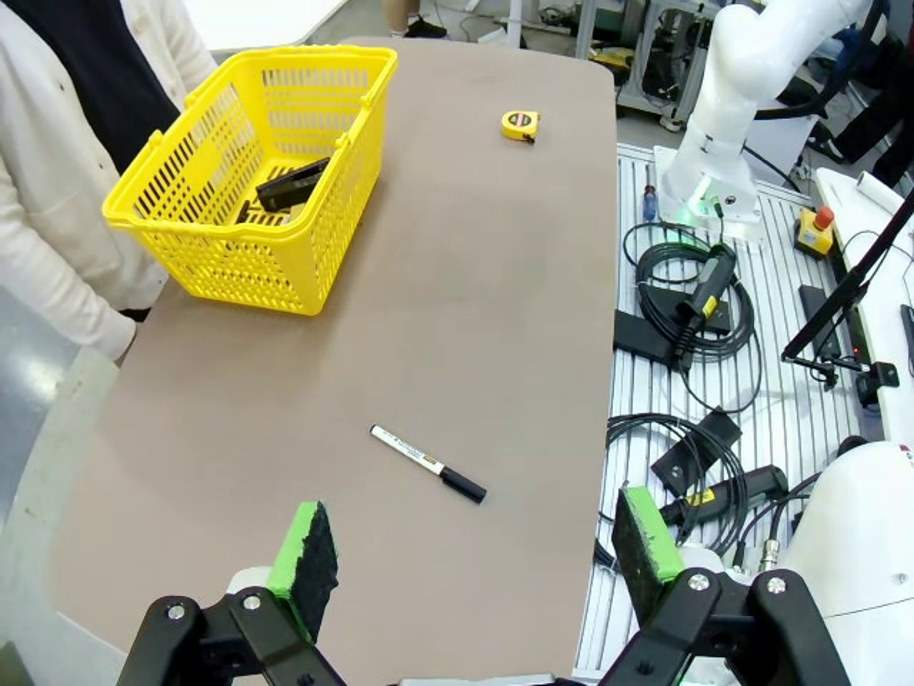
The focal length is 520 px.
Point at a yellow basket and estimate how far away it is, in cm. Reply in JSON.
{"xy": [277, 110], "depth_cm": 68.4}
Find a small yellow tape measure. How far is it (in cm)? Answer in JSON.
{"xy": [519, 125], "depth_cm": 78.1}
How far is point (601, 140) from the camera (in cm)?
80.1
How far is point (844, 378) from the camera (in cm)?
73.9
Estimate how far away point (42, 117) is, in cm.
41.7
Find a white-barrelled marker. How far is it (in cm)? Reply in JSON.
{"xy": [459, 482], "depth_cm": 50.2}
